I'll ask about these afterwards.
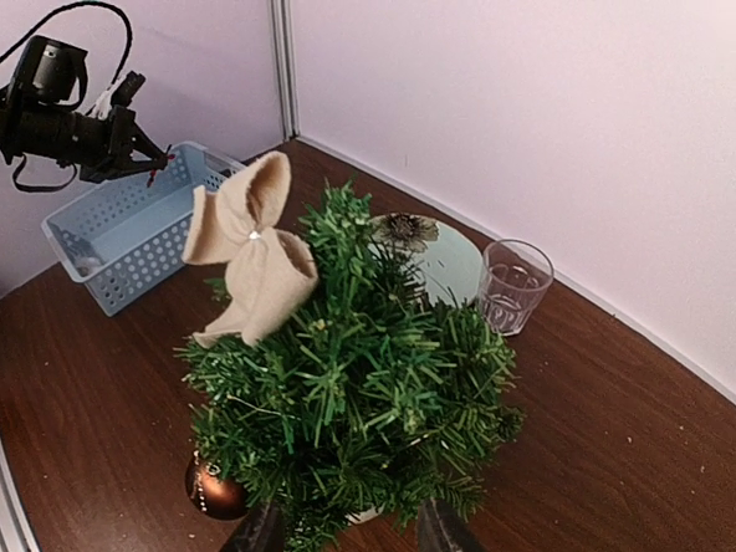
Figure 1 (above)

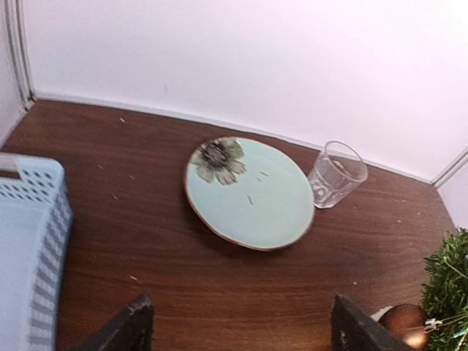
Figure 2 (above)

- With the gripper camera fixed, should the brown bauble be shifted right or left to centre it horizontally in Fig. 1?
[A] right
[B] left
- A
